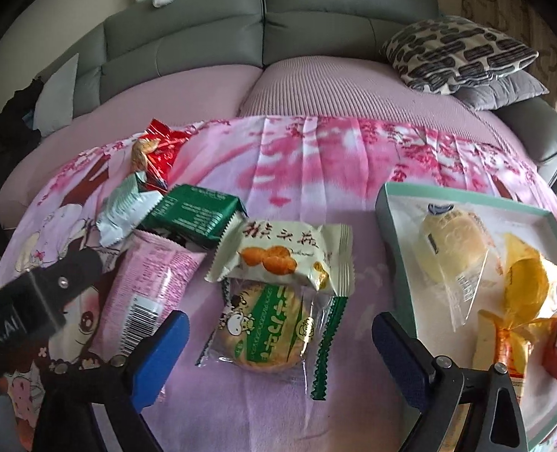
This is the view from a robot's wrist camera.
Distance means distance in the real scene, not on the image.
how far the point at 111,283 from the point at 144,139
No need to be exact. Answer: 15 centimeters
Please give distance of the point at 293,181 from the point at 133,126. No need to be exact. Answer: 40 centimeters
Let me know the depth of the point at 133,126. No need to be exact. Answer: 38 centimeters
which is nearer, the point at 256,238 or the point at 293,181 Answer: The point at 256,238
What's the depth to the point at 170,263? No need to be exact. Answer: 13 centimeters
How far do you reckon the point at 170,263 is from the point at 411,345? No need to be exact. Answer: 13 centimeters
